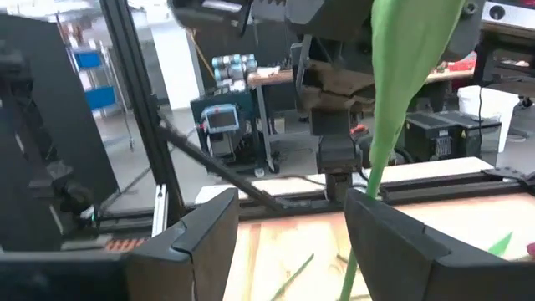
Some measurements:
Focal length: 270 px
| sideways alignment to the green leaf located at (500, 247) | Right by 32.3 centimeters. |
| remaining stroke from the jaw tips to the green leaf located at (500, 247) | 22.0 centimeters. |
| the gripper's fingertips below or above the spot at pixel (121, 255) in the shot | Above. |
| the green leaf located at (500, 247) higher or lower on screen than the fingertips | Lower. |
